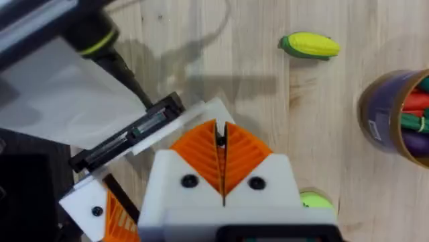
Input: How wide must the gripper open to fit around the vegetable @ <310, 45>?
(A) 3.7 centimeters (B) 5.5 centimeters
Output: A
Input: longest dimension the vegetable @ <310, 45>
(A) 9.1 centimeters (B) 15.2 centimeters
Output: A
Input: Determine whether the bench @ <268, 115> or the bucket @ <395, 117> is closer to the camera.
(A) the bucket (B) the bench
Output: A
